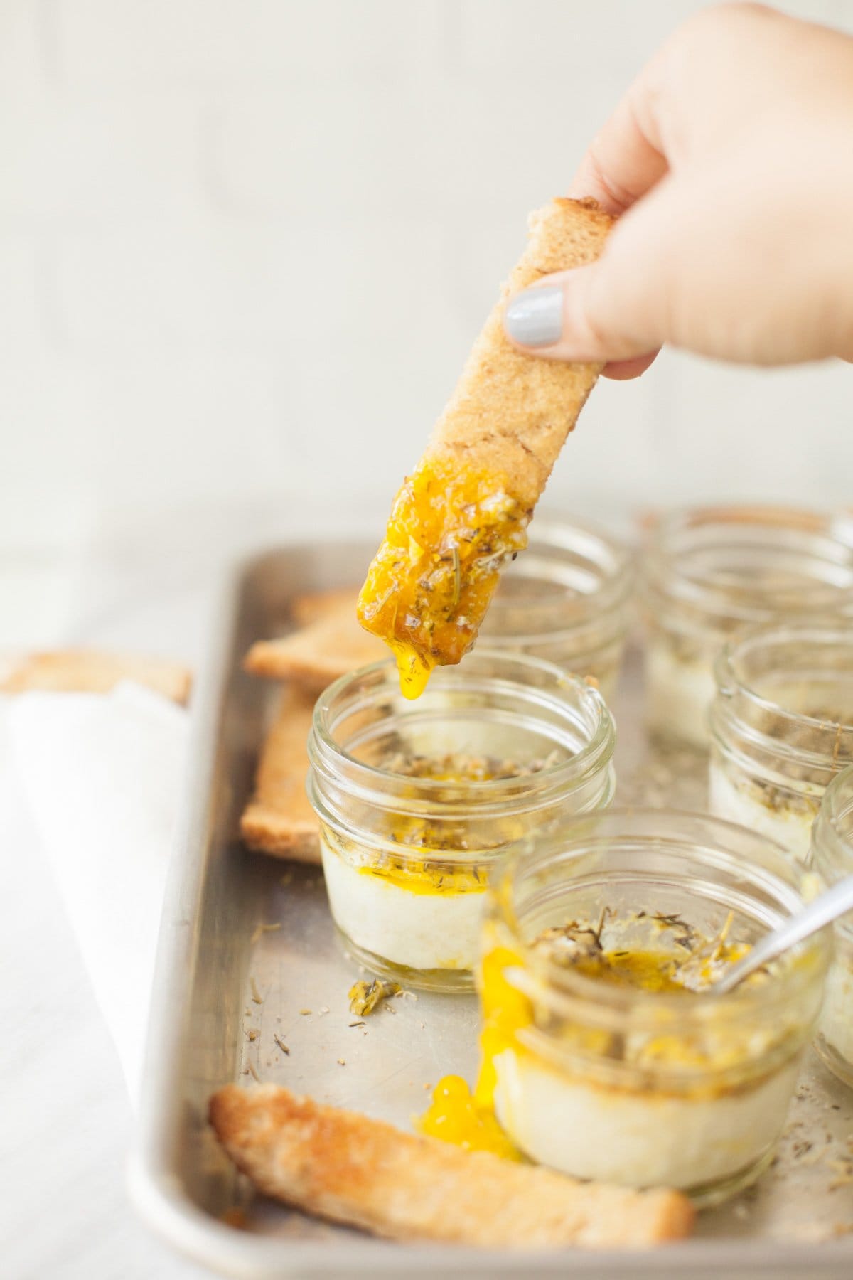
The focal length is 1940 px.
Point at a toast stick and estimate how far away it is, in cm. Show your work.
Position in the image: (481, 471)
Edges: (401, 683), (588, 203)
Apparent size = √((588 - 401)² + (683 - 203)²) = 515 px
Real size ≈ 11.2 cm
Depth = focal length · real size / apparent size = 1940 · 11.2 / 515 = 42.2 cm
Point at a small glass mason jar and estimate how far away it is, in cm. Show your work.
Position in the image: (645, 1028)
Edges: (633, 809), (660, 1185)
Apparent size = √((660 - 633)² + (1185 - 809)²) = 377 px
Real size ≈ 7.3 cm
Depth = focal length · real size / apparent size = 1940 · 7.3 / 377 = 37.6 cm
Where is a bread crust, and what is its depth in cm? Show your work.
Position in the image: (425, 1180)
Edges: (214, 1126), (686, 1234)
Apparent size = √((686 - 214)² + (1234 - 1126)²) = 484 px
Real size ≈ 9.4 cm
Depth = focal length · real size / apparent size = 1940 · 9.4 / 484 = 37.7 cm
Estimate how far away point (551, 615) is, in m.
0.545
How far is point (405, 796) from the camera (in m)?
0.432
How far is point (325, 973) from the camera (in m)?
0.456
